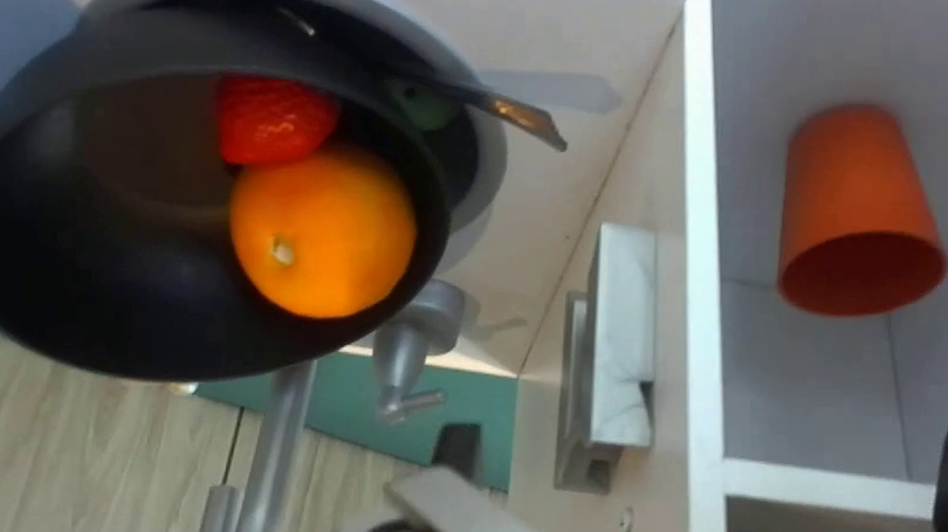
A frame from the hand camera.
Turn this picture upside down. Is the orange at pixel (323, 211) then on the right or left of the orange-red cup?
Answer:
right
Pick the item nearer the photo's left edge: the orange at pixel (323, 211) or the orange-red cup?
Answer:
the orange
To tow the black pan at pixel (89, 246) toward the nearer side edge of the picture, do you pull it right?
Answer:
no
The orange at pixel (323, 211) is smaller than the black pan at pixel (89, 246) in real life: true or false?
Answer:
true
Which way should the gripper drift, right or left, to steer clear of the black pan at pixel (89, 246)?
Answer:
right
